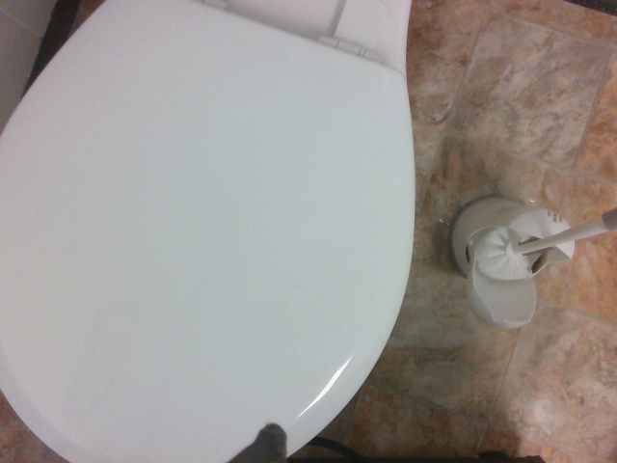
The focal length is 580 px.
Is it the surface at (599,188) or the surface at (101,123) that's farther from the camera?
surface at (599,188)
Which one is less deep in the scene, the surface at (367,82) or the surface at (517,380)?
surface at (367,82)
Depth reading at the surface at (415,388) in centimetres? Leave out the unit.
103.5
